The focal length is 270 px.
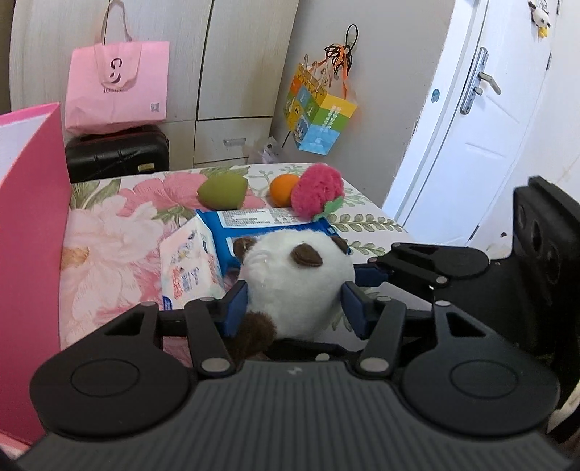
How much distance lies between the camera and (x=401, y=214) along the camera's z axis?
78.9 centimetres

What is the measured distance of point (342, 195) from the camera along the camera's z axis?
0.903 ft

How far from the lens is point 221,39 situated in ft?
2.463

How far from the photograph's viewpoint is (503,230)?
3.807ft

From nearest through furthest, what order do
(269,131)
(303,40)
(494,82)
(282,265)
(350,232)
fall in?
(282,265)
(350,232)
(494,82)
(303,40)
(269,131)

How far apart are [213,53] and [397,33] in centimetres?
60.3

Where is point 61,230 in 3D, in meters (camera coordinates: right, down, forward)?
(-0.215, 0.006, 0.183)

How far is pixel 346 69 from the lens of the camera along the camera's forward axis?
27.34 inches

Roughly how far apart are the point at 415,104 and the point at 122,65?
31.22 inches

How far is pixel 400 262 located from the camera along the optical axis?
18.4 centimetres

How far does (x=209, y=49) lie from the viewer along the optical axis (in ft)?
2.468

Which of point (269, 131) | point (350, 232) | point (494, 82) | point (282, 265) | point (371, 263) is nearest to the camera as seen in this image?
point (282, 265)

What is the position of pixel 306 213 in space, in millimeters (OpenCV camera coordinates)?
(13, -11, 260)

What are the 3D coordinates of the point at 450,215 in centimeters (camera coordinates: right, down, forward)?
(64.1, -3.5, 96.6)

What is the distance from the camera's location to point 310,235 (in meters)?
0.161

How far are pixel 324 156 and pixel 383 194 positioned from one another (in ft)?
0.855

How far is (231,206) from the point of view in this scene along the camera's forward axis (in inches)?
10.57

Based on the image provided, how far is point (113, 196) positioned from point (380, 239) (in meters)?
0.312

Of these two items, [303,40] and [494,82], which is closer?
[494,82]

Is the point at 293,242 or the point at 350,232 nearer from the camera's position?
the point at 293,242

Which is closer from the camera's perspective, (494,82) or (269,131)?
(494,82)

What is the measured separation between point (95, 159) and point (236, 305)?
0.699 metres

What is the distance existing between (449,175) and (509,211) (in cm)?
74.4
